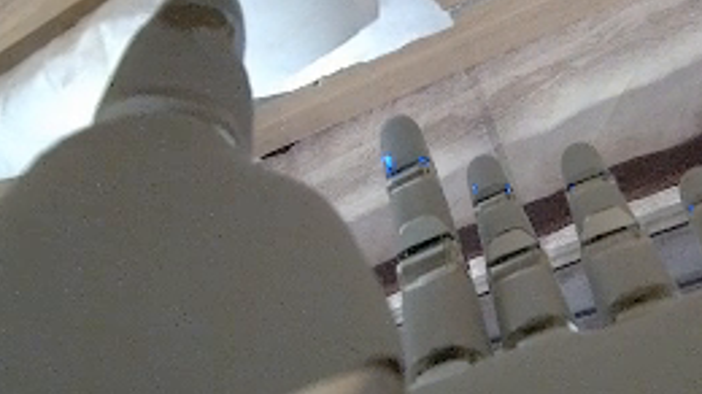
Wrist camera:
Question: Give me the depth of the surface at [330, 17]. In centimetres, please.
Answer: about 16.9cm

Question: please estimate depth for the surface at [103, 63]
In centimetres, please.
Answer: about 18.8cm

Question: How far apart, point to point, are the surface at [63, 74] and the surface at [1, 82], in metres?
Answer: about 0.029m

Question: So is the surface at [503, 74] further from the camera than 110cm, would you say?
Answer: no

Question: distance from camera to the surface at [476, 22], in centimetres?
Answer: about 40.8cm

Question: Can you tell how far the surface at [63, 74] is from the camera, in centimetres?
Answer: about 19.4cm

